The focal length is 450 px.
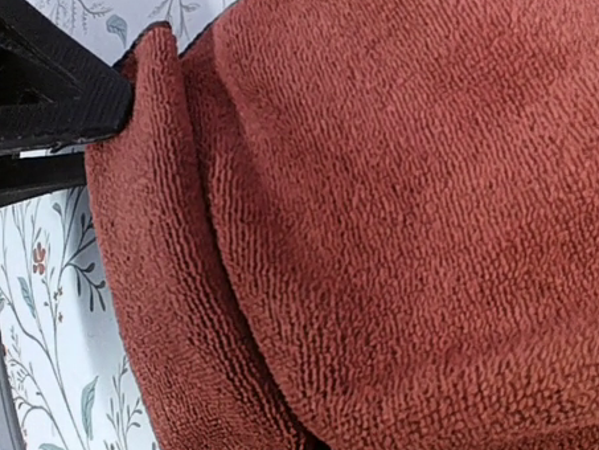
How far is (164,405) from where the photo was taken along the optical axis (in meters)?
0.100

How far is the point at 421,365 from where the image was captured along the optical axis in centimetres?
7.2

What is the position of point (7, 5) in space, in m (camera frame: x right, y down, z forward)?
(-0.084, -0.063, 0.100)

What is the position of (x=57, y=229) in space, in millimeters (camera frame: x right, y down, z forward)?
(-107, 2, 179)

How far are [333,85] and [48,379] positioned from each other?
174mm

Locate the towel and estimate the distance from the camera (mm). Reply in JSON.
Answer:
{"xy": [470, 187], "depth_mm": 77}

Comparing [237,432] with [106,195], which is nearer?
[237,432]

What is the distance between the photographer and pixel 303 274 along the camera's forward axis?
0.296ft

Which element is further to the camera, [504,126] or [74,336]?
[74,336]

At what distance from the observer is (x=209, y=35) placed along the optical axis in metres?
0.128

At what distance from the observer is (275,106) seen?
0.349 ft

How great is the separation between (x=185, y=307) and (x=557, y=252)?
0.242 ft

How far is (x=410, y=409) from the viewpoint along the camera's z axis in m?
0.069

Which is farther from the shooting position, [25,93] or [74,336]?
[74,336]

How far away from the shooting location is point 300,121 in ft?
0.335

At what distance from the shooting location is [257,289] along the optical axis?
0.300 feet

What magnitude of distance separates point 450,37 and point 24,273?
0.211m
